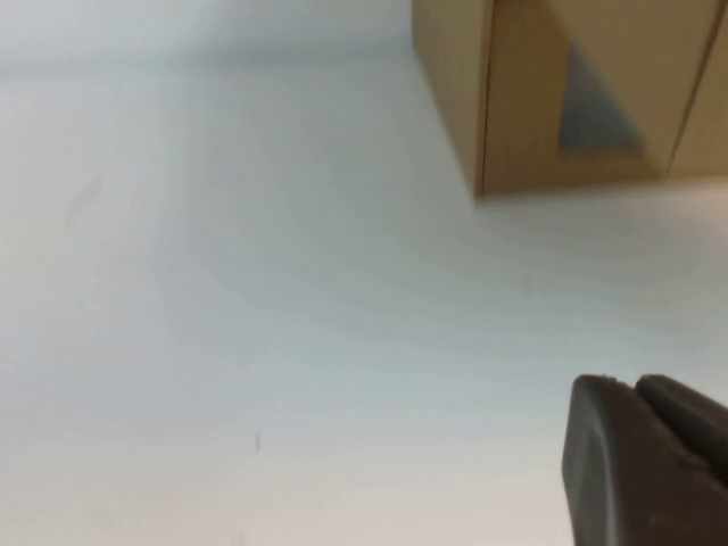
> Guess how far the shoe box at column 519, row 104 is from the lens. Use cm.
approx. 40.4 centimeters
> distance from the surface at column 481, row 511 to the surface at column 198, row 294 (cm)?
approx. 19.4 centimeters
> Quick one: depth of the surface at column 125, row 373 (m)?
approx. 0.327 meters
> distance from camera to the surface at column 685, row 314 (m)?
approx. 0.342 meters
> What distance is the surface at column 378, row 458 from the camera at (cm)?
approx. 27.8 centimeters
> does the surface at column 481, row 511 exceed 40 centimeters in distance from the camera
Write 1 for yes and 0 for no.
0
